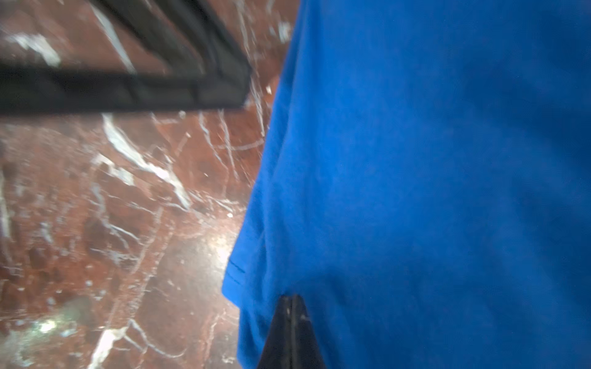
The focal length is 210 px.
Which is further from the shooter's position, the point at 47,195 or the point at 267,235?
the point at 47,195

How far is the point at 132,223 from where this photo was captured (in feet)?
0.46

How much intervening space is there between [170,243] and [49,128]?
12.8cm

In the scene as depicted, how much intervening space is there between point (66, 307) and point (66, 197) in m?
0.08

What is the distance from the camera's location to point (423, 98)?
102 mm

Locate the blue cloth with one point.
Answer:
(432,175)

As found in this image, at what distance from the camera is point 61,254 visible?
0.15 metres

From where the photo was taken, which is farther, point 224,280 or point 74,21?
point 74,21

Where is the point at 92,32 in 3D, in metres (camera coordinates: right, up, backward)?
(-0.140, 0.102, -0.148)

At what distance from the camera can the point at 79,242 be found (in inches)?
5.88

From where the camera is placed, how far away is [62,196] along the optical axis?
15.2 cm

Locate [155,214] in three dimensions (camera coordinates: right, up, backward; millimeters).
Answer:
(-88, -18, -138)

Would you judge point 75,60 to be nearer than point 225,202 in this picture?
No

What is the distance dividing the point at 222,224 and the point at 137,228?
0.06m

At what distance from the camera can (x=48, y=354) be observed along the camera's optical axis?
0.15 m

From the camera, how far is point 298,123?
0.11 meters

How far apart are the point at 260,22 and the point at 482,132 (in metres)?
0.13

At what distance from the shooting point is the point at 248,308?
113mm
